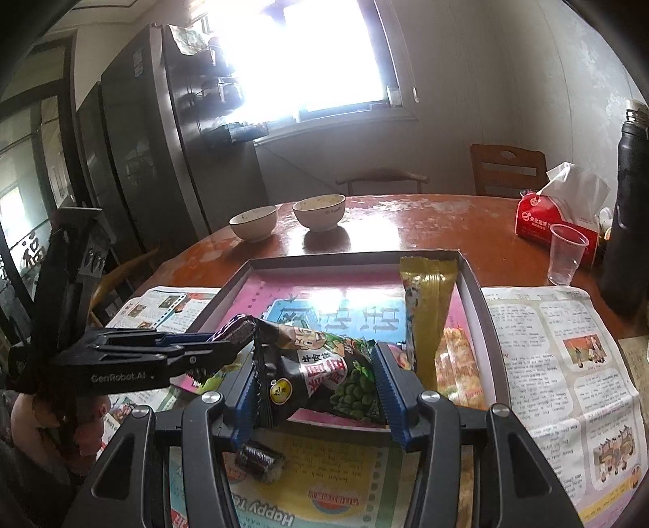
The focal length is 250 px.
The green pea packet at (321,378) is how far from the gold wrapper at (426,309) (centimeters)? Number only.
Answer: 7.9
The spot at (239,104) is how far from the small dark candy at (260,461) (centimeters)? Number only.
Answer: 126.0
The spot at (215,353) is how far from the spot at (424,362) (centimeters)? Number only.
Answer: 14.3
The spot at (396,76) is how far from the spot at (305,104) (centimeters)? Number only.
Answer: 54.7
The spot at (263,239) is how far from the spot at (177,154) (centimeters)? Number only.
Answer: 62.7
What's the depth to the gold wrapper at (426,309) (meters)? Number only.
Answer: 0.139
